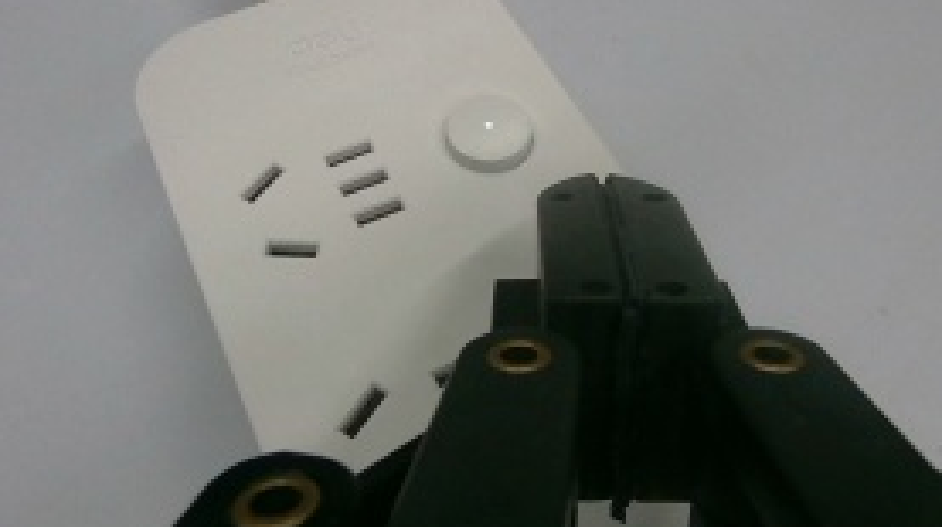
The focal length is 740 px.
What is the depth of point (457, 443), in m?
0.064
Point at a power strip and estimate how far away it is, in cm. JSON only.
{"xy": [362, 117], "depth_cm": 12.3}
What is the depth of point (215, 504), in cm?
6.0
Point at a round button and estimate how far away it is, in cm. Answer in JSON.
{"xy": [488, 124], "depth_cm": 12.1}
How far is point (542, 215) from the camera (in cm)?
10.3
